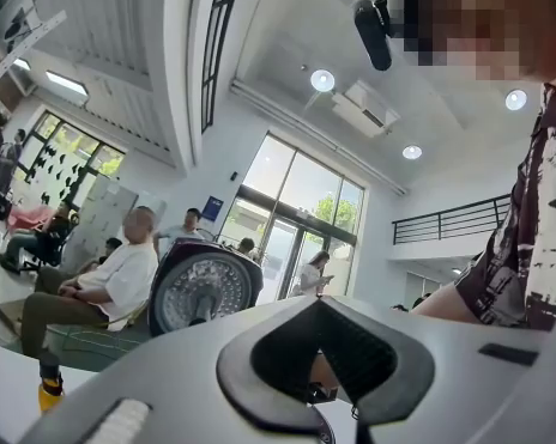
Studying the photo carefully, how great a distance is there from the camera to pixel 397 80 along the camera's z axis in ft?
9.901

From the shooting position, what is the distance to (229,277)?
0.443m

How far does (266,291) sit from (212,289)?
384.8 cm

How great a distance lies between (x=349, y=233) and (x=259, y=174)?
116.95 inches

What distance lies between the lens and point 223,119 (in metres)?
3.917

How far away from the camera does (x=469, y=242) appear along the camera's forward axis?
9.096ft

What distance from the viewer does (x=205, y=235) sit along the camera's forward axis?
11.043ft

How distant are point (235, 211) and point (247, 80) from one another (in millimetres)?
3388

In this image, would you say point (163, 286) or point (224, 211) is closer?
point (163, 286)

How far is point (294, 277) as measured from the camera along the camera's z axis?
4232 mm

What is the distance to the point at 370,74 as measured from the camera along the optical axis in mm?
3149

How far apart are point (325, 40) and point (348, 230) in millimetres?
4962

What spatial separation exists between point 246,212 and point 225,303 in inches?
144.08

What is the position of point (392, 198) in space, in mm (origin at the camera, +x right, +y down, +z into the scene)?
(4016, -814, 5527)

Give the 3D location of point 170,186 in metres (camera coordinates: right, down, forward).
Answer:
(-2.112, -0.661, 3.358)

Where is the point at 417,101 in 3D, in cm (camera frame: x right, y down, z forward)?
(353.1, -318.1, 321.6)

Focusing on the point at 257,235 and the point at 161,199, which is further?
the point at 257,235

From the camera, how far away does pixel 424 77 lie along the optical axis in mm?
2611

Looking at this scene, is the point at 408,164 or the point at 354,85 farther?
the point at 408,164

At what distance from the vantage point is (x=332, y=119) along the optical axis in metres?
4.582

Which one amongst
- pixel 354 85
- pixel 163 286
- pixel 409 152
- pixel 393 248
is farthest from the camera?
pixel 393 248

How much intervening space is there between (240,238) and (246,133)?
97.68 inches

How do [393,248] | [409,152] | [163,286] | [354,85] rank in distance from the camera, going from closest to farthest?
[163,286] → [354,85] → [409,152] → [393,248]
